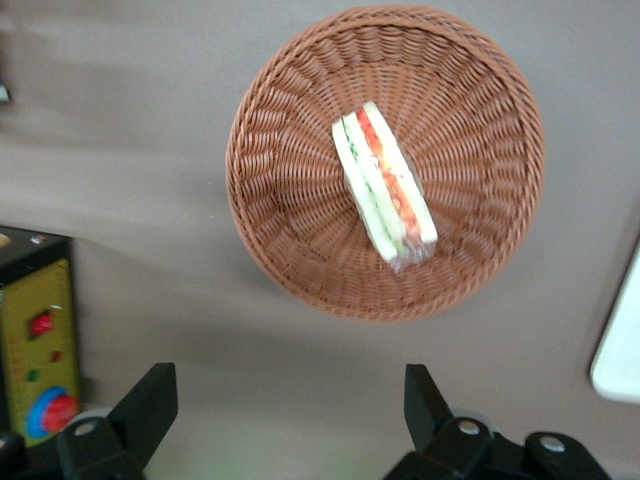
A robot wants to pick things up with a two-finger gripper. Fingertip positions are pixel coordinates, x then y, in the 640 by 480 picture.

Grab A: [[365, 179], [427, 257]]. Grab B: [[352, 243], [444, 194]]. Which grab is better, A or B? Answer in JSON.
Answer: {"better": "B", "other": "slips"}

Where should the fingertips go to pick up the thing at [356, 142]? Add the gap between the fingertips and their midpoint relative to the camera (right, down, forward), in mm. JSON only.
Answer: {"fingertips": [[352, 226], [426, 179]], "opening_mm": 72, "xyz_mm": [55, -35, 324]}

